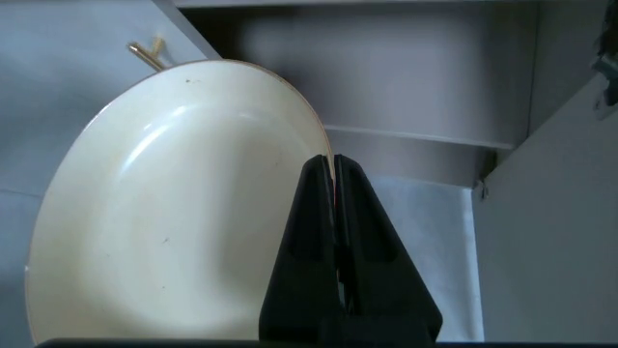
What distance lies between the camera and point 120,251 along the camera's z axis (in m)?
0.146

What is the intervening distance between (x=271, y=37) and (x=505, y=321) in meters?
0.649

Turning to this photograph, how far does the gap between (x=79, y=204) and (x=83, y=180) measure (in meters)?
0.011

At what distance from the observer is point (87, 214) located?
0.479 ft

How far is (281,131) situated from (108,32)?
10.85 inches

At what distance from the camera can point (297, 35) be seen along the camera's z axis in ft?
2.019

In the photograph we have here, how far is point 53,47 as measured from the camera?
0.363 meters

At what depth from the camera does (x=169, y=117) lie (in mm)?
160

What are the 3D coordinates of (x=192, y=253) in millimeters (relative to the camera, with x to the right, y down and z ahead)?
(-53, 37, 146)

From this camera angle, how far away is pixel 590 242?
286mm

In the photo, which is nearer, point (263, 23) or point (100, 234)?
point (100, 234)

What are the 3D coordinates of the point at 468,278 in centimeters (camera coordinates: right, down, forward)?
(40.0, 26.3, 79.2)

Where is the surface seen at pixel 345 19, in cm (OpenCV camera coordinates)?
(6.9, -28.9, 59.6)

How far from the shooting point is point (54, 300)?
0.414ft

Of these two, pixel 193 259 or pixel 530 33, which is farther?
pixel 530 33

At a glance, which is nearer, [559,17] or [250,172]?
[250,172]

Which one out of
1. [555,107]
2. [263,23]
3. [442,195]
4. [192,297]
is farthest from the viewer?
[442,195]

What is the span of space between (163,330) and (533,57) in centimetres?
58.9

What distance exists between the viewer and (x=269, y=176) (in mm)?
144

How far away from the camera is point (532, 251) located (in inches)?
16.04

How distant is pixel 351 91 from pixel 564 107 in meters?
0.308

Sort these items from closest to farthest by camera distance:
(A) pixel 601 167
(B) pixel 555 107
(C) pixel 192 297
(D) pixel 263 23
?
(C) pixel 192 297, (A) pixel 601 167, (B) pixel 555 107, (D) pixel 263 23

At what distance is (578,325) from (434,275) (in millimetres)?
526
